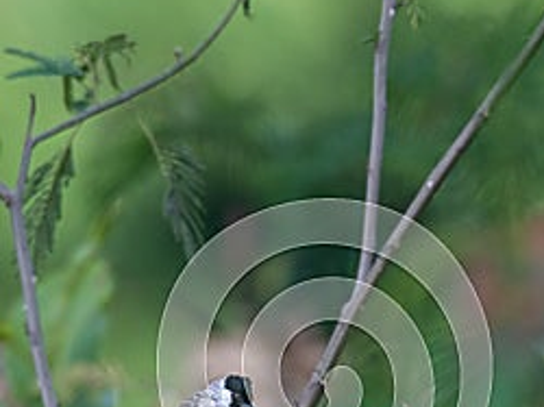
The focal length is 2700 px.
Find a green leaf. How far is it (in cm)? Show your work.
Position in the image: (46, 201)
Opposite edges: (35, 264), (70, 140)
Size in pixels = sqrt((70 - 35)**2 + (264 - 140)**2) = 129 px
Physical size ~ 12.1 cm
Distance from the camera = focal length * physical size / size in pixels = 2700 * 12.1 / 129 = 253.3 cm
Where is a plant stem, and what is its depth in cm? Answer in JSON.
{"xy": [53, 397], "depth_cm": 261.4}
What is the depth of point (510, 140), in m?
3.24
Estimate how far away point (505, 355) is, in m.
1.57
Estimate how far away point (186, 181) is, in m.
2.56
